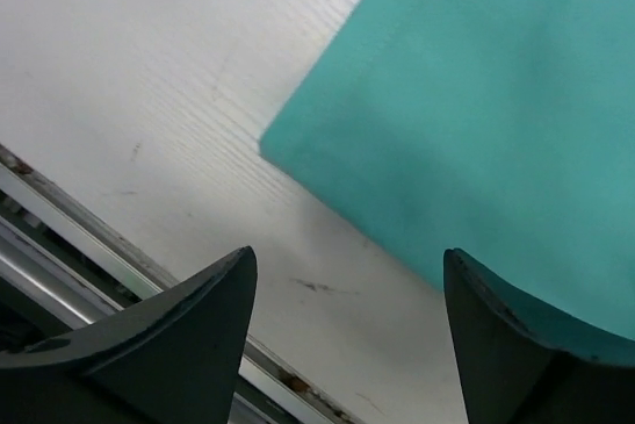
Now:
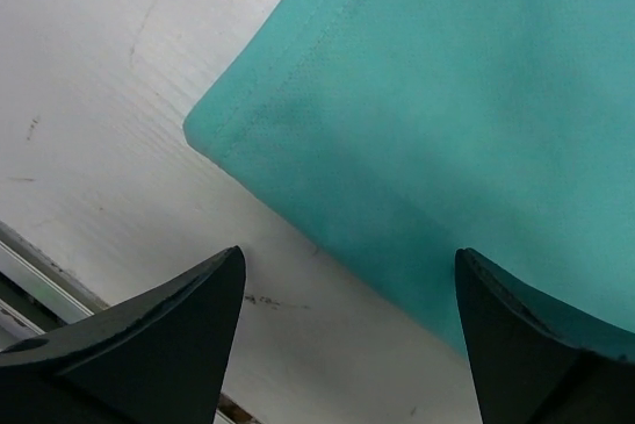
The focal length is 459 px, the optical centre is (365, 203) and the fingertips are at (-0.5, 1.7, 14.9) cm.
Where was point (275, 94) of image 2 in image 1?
[330, 115]
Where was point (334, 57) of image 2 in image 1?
[376, 83]
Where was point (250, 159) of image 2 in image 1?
[311, 168]
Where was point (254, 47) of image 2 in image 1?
[312, 79]
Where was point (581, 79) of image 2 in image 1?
[579, 95]
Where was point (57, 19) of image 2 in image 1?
[155, 66]
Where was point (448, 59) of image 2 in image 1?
[468, 82]
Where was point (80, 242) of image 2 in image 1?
[172, 242]
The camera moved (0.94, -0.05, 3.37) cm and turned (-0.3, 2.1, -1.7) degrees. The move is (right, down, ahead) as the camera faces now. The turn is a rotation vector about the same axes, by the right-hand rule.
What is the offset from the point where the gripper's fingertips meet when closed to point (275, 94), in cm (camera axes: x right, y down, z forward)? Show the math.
Same point in image 1: (330, 115)
Lens distortion: small
Corrected for the turn = (330, 115) rotated by (0.3, -2.1, 1.7) degrees = (316, 111)
Disparity in x = 316 − 275 = 41 px
Pixels from centre = 316 − 365 = -49 px
Depth = (focal length × move right − pixels from centre × move ahead) / disparity = (459 × 0.94 − (-49) × 3.37) / 41 = (431.46 − (-165.13)) / 41 = 596.59 / 41 = 14.6 cm
Right of the camera = (x − centre x) × depth / focal length = (275 − 365) × 14.6 / 459 = -2.9 cm
Down from the camera = (y − centre y) × depth / focal length = (94 − 203) × 14.6 / 459 = -3.5 cm
Offset = (right, down, depth) − fingertips = (-2.9, -3.5, 14.6) − (-0.5, 1.7, 14.9) = (-2.4, -5.2, -0.3) cm
Between the fingers? no
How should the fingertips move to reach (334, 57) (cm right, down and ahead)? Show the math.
Same point in image 1: (376, 83)
Lens distortion: small
Corrected for the turn = (376, 83) rotated by (0.3, -2.1, 1.7) degrees = (363, 81)
Disparity in x = 363 − 334 = 29 px
Pixels from centre = 363 − 365 = -2 px
Depth = (focal length × move right − pixels from centre × move ahead) / disparity = (459 × 0.94 − (-2) × 3.37) / 29 = (431.46 − (-6.74)) / 29 = 438.2 / 29 = 15.1 cm
Right of the camera = (x − centre x) × depth / focal length = (334 − 365) × 15.1 / 459 = -1.0 cm
Down from the camera = (y − centre y) × depth / focal length = (57 − 203) × 15.1 / 459 = -4.8 cm
Offset = (right, down, depth) − fingertips = (-1.0, -4.8, 15.1) − (-0.5, 1.7, 14.9) = (-0.5, -6.5, 0.2) cm
Between the fingers? no
